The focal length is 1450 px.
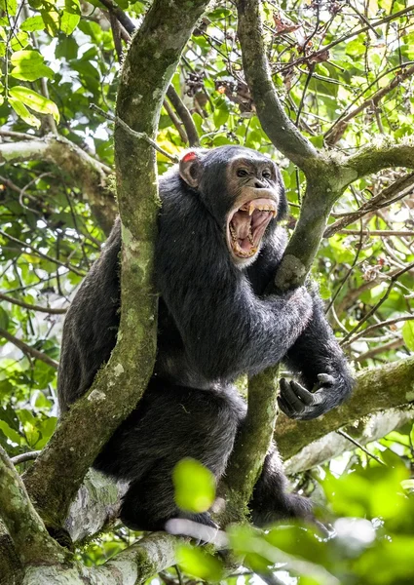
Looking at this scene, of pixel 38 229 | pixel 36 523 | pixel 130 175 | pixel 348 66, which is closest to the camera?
pixel 36 523

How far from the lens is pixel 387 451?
277 cm

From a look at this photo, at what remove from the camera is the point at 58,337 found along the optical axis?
2069 cm

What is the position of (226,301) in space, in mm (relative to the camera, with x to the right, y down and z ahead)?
(133, 63, 9930)

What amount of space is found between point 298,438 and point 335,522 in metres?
10.3

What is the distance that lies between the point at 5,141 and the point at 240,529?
52.1ft

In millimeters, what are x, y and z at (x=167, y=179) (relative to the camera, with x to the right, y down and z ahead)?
(-304, -857, 11070)

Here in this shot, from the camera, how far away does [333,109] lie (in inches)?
625

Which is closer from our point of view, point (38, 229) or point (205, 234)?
point (205, 234)

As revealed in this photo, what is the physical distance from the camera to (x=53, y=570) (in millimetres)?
6672

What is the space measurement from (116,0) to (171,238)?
3.35 meters

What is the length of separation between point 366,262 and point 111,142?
3760 millimetres

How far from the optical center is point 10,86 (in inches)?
540

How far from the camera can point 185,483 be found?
2277 millimetres

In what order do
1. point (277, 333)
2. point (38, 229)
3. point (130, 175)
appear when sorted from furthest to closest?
1. point (38, 229)
2. point (277, 333)
3. point (130, 175)

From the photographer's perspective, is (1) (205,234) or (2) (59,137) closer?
(1) (205,234)

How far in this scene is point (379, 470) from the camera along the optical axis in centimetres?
226

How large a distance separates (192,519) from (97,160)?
9.98m

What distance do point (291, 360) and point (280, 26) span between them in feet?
8.90

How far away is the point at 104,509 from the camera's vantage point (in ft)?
34.7

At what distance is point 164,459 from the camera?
1016 cm

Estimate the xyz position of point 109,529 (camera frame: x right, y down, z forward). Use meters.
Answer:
(-0.74, 1.80, 11.04)

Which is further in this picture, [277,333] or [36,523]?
[277,333]
